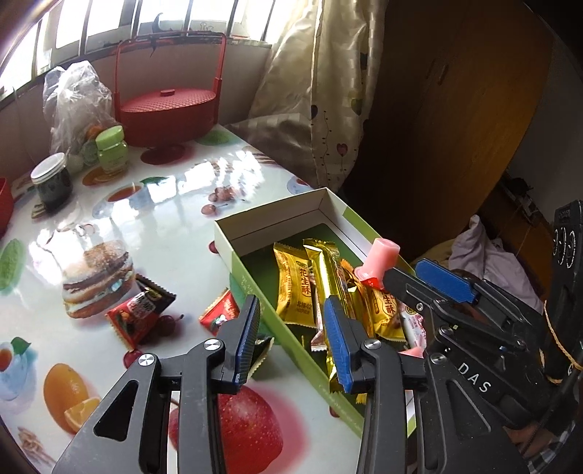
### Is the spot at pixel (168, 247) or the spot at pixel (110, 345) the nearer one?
the spot at pixel (110, 345)

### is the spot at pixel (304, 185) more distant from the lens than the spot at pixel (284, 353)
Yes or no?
yes

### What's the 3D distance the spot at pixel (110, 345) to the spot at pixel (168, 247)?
0.114 meters

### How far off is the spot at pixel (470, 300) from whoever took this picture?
0.125 meters

